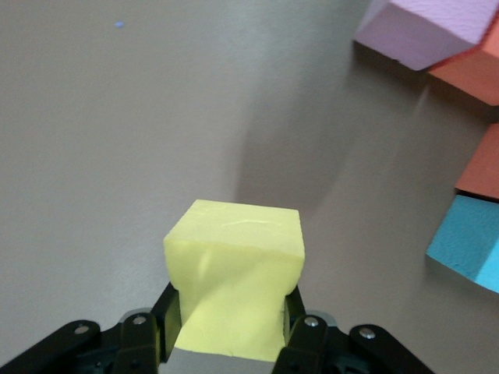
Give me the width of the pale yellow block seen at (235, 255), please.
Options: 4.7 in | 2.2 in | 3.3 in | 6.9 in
2.2 in
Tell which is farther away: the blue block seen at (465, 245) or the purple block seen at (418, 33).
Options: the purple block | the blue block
the blue block
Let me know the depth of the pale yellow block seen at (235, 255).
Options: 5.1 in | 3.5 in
5.1 in
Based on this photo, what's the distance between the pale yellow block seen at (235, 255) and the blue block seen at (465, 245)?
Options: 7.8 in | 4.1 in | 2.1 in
7.8 in
